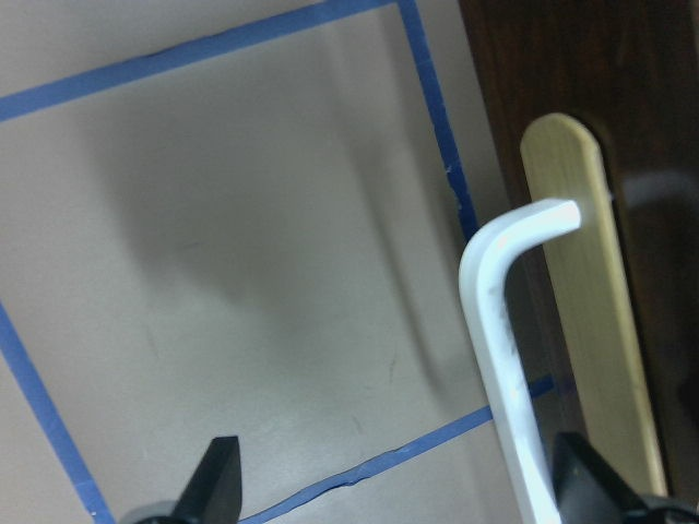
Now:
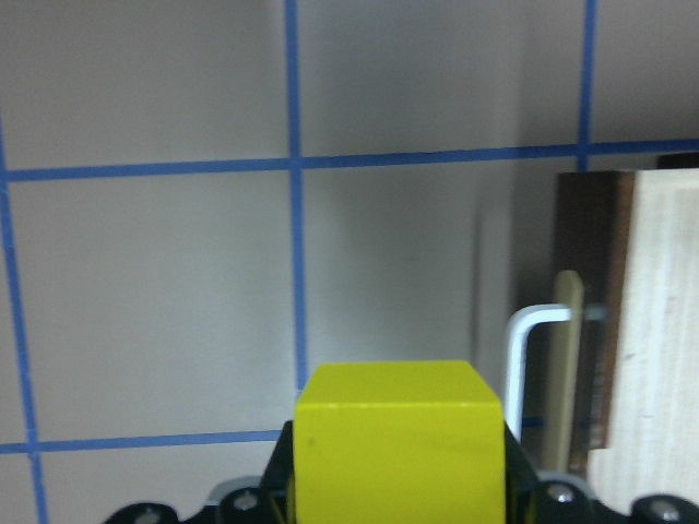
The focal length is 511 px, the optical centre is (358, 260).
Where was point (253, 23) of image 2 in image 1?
out of view
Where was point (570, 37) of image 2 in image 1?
out of view
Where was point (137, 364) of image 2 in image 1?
out of view
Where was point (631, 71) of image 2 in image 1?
out of view
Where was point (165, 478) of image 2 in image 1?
out of view
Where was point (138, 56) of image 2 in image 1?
out of view
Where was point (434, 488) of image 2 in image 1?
out of view
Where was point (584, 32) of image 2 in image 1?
out of view
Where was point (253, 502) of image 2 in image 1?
on the gripper
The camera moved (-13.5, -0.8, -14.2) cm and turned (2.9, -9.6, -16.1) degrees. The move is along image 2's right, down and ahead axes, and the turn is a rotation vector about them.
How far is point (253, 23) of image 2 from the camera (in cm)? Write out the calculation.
In image 1: out of view, so can't triangulate
Estimated depth ≈ 38.5 cm
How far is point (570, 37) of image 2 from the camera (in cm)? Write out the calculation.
In image 1: out of view, so can't triangulate
Estimated depth ≈ 38.7 cm
